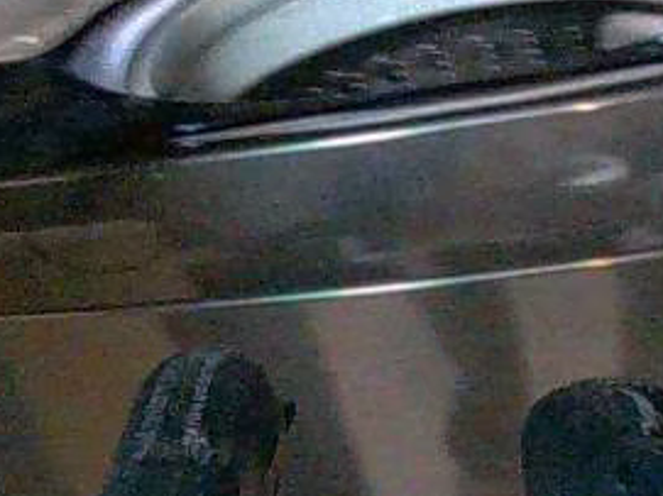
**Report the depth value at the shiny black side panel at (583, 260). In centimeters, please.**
31.5 centimeters from the camera.

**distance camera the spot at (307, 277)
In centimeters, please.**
It's about 33.7 centimeters away.

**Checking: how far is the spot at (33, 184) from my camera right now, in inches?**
That's 13.3 inches.

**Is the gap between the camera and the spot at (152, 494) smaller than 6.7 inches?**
Yes

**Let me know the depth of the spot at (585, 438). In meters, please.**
The spot at (585, 438) sits about 0.088 meters away.

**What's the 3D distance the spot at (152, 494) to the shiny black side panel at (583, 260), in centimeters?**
It comes to 26.2 centimeters.

